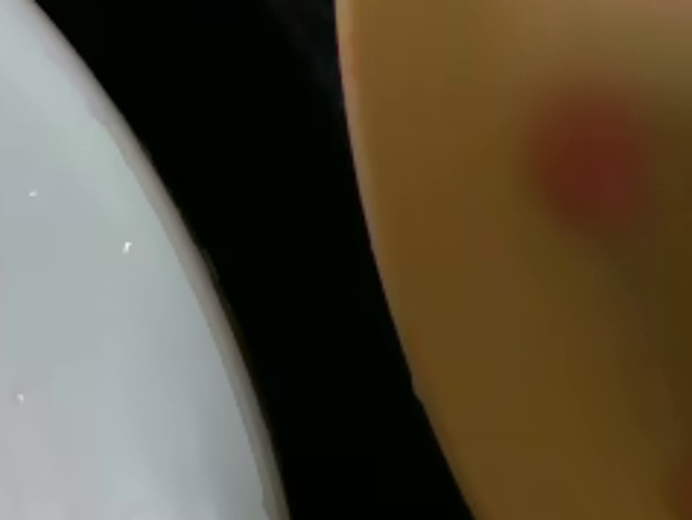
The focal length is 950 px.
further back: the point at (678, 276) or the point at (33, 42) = the point at (33, 42)
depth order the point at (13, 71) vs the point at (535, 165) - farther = the point at (13, 71)
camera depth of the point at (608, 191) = 8.8 cm
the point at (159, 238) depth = 10.7 cm
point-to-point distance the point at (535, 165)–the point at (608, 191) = 0.7 cm
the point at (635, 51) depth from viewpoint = 8.7 cm
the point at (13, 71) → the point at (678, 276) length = 7.6 cm
